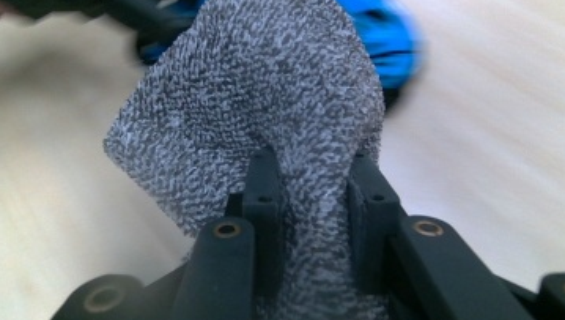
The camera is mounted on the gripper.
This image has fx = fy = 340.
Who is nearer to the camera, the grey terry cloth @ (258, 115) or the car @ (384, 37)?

the grey terry cloth

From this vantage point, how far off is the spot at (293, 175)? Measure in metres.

0.083 m

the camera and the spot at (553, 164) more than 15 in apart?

no

